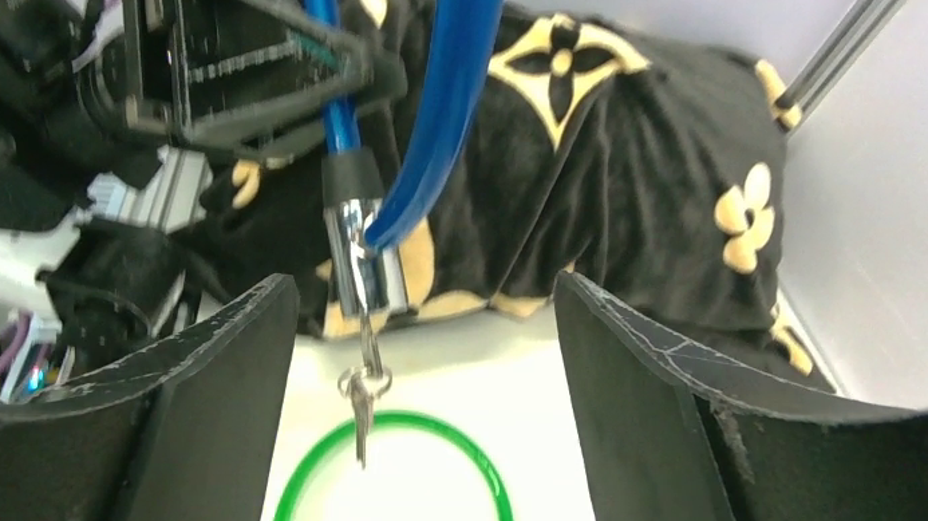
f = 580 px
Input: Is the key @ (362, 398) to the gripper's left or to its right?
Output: left
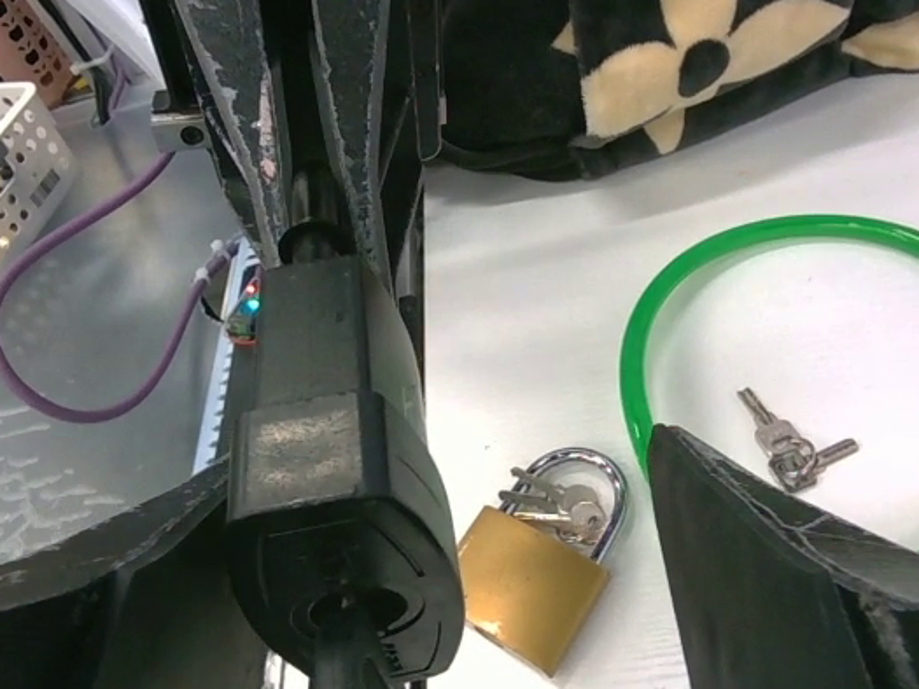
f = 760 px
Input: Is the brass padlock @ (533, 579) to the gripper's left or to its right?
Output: right
